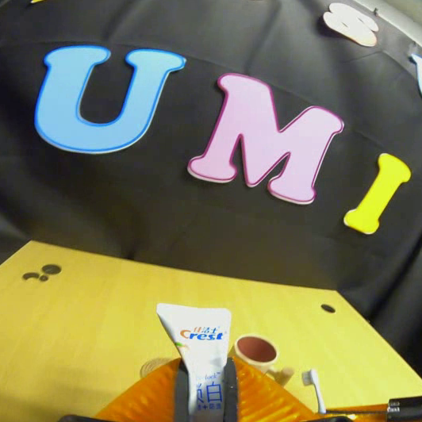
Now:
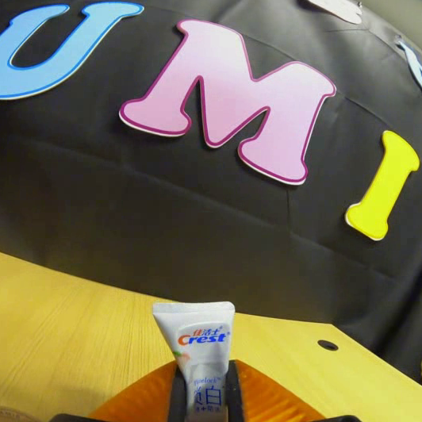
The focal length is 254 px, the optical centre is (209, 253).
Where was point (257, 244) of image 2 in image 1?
[280, 242]
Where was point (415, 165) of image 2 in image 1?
[406, 177]
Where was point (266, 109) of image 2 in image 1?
[287, 154]
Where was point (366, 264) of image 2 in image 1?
[363, 248]
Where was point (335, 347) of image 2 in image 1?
[333, 310]
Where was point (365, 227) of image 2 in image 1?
[359, 225]
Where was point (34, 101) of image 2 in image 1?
[114, 153]
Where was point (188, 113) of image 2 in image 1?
[234, 164]
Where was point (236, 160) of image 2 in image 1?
[266, 193]
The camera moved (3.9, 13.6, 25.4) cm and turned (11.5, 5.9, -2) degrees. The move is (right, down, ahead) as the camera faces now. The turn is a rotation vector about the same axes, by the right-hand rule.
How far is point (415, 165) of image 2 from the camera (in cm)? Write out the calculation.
Same point in image 1: (406, 177)
Lens distortion: too large to triangulate
Depth ≈ 48.7 cm
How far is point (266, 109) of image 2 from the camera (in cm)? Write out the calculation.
Same point in image 1: (287, 154)
Lens distortion: too large to triangulate
Depth ≈ 38.4 cm
